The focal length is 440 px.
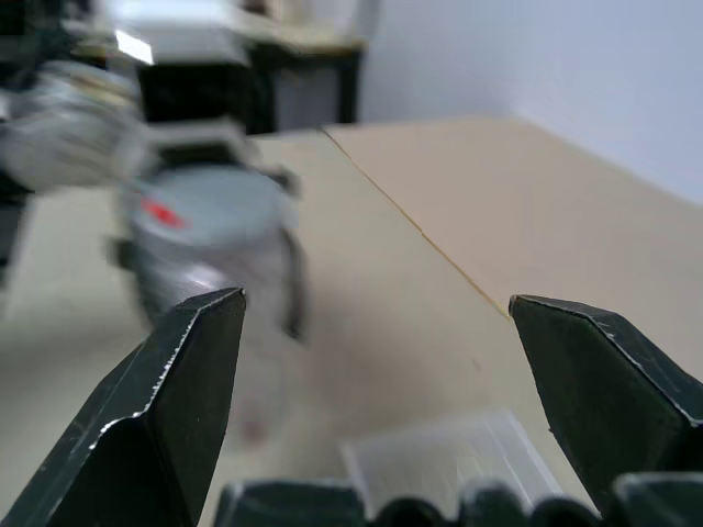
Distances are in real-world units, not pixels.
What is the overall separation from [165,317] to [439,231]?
44.6 centimetres

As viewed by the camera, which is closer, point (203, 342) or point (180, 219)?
point (203, 342)

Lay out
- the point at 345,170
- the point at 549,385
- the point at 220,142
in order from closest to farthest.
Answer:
1. the point at 549,385
2. the point at 220,142
3. the point at 345,170

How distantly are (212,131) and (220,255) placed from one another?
3.47 inches

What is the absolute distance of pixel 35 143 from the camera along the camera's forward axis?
0.741 feet

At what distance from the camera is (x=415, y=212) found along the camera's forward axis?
0.527 m

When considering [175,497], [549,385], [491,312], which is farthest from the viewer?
[491,312]

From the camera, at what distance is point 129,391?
0.200ft

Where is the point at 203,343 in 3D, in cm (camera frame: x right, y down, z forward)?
(-2.5, 1.4, 7.5)

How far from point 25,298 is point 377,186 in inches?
15.82

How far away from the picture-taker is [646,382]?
6.2 centimetres

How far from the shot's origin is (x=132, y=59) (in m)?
0.156

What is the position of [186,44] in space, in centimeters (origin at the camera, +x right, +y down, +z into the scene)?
(-5.9, -8.1, 15.9)

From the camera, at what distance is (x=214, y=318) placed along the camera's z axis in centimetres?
8.2

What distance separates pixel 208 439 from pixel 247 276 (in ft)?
0.230

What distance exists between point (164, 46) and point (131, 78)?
0.061 feet

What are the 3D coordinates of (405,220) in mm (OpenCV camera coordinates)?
(70, -51, 511)

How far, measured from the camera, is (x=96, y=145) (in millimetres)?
239

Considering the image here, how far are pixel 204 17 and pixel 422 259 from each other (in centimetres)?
32.8

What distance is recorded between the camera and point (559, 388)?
3.27 inches

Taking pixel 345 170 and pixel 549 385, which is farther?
pixel 345 170

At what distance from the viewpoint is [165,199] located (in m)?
0.143

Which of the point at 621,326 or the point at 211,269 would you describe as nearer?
the point at 621,326
